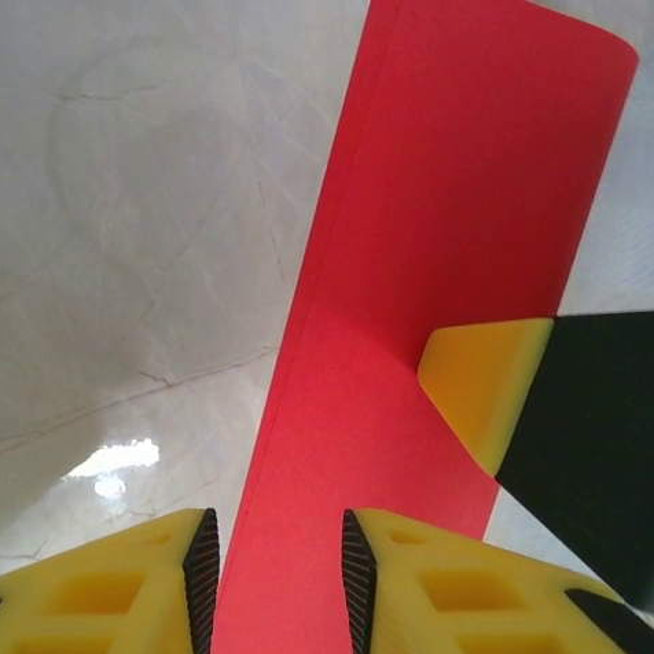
Q: L/R offset to the red sheet at <482, 109> from the tips? I need it in cm.
A: Right 5.4 cm
Q: What's the remaining forward stroke to the red sheet at <482, 109>? I need it in cm.
A: 8.4 cm
Q: Homework: in the wrist camera image, how far above or below the gripper axis is the red sheet at <482, 109>? I need it in cm.
A: Up 6.3 cm
